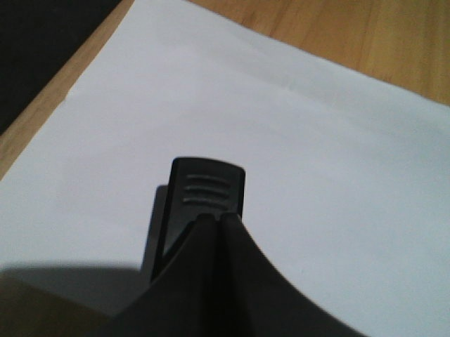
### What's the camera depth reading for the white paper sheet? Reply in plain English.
Roughly 216 mm.

